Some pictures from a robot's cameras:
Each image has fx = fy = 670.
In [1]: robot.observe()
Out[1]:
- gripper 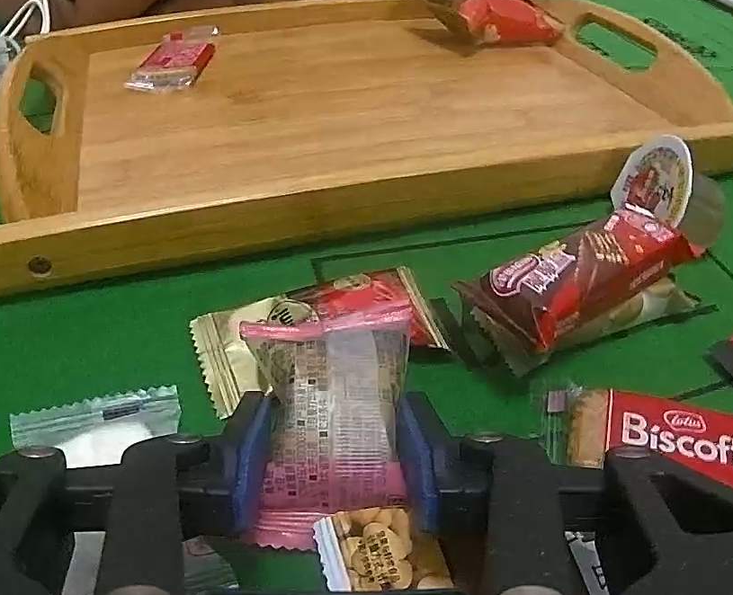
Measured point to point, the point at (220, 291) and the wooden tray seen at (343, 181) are 0.06 metres apart.
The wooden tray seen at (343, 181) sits 0.23 metres from the camera.
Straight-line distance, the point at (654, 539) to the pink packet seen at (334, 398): 0.09 metres.
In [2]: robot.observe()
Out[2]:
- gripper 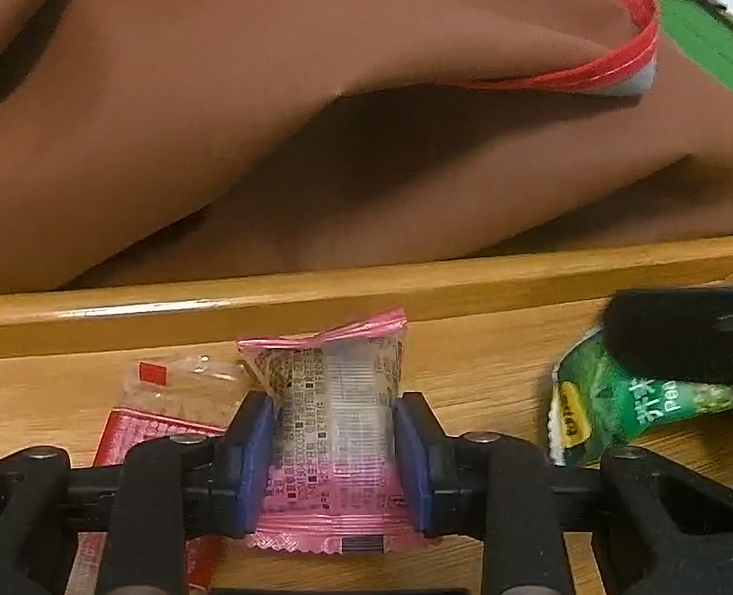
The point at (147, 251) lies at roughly 0.19 metres from the camera.
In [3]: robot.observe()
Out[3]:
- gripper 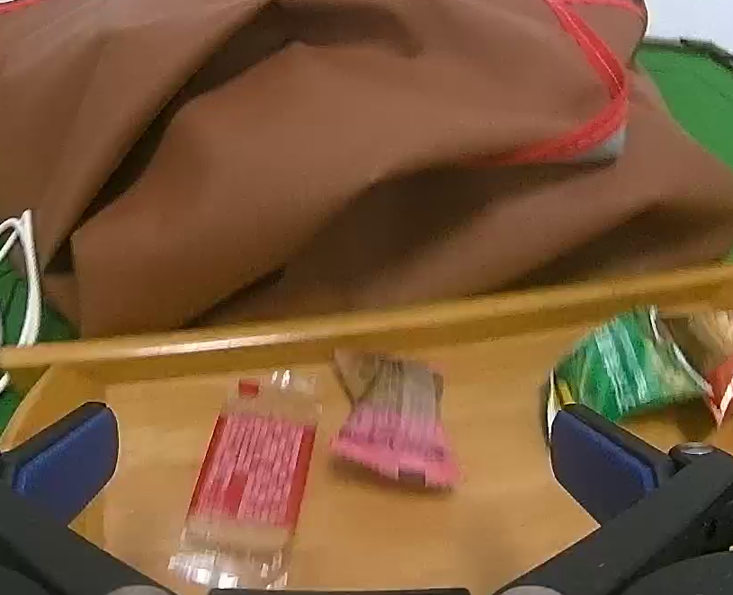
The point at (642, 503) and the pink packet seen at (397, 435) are 0.14 metres apart.
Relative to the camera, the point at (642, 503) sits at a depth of 0.08 metres.
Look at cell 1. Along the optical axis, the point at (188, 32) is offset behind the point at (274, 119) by 0.09 metres.
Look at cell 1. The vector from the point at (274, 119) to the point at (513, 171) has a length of 0.12 metres.
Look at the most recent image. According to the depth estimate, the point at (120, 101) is 0.25 metres from the camera.
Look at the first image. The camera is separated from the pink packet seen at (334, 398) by 0.15 metres.
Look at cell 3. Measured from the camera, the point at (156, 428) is 0.24 metres away.
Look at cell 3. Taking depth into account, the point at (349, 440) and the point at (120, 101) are 0.16 metres apart.
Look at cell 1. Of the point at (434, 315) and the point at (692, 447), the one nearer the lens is the point at (692, 447).
